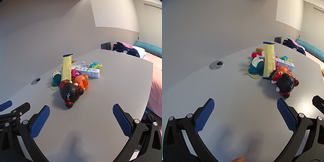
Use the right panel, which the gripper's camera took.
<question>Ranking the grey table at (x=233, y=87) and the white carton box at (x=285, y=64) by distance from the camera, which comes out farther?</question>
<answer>I think the white carton box.</answer>
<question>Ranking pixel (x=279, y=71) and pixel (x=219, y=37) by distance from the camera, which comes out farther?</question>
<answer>I think pixel (x=219, y=37).</answer>
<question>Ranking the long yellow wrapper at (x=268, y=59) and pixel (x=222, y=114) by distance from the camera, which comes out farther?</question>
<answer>I think the long yellow wrapper at (x=268, y=59).</answer>
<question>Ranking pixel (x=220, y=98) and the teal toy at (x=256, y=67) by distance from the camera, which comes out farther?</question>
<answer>I think the teal toy at (x=256, y=67).</answer>
